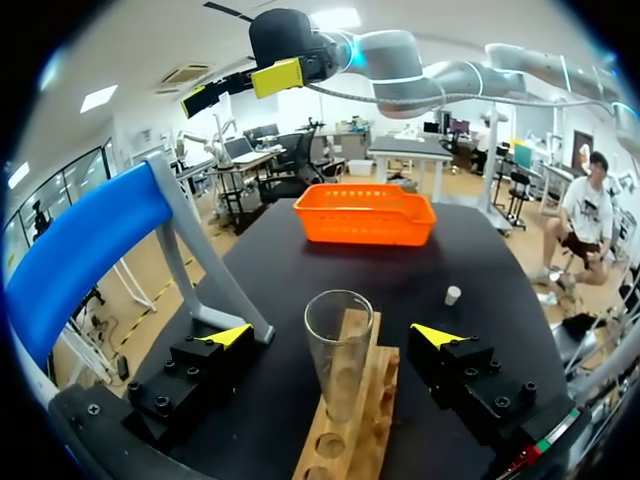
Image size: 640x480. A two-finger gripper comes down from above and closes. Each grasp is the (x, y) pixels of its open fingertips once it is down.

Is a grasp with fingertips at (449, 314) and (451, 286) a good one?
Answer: Yes

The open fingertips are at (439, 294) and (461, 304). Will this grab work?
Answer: Yes

